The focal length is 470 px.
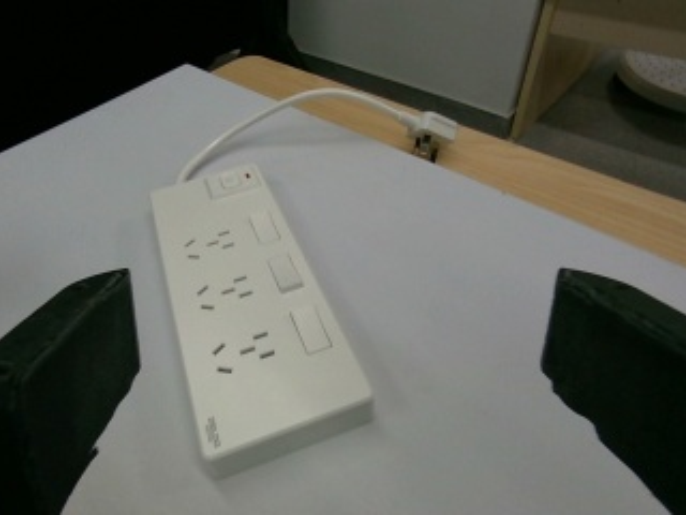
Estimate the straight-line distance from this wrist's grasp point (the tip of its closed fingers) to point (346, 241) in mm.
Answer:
221

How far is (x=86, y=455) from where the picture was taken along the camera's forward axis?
7.1 centimetres

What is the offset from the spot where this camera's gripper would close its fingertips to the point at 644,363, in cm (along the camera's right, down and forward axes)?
(4.9, 0.8, -3.5)

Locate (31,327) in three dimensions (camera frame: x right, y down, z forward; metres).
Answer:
(-0.047, 0.011, 0.066)

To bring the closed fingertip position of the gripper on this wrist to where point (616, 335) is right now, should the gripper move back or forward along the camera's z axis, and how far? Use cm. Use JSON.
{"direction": "back", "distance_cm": 3.0}

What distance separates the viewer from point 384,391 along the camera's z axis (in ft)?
0.827

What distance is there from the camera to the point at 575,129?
1.556 m

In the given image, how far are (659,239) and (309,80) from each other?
1.271ft

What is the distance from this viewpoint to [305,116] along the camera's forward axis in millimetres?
453

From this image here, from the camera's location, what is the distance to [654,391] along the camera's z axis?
7.7 cm

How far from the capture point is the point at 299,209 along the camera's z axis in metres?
0.359

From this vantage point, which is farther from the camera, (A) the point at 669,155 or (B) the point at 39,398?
(A) the point at 669,155

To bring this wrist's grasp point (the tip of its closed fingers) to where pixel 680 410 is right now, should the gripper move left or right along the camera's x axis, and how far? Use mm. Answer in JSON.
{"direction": "right", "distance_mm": 51}

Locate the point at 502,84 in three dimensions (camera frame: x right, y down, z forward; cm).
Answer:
(47.2, -51.6, 143.8)

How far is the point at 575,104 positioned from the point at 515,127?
32.9cm

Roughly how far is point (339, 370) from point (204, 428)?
0.070m

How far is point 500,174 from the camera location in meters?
0.415

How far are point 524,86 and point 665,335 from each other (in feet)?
4.964

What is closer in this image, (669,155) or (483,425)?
(483,425)

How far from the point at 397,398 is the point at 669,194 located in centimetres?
138.7

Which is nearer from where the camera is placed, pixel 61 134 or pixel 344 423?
pixel 344 423

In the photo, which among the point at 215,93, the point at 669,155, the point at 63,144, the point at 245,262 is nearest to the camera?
the point at 245,262

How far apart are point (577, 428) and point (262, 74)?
50.4 centimetres

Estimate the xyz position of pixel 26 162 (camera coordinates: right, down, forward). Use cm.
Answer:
(-30.3, -9.2, 41.6)

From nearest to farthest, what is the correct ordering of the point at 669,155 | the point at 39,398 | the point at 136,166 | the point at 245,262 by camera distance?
the point at 39,398, the point at 245,262, the point at 136,166, the point at 669,155

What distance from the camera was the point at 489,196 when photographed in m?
0.362

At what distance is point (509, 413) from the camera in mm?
244
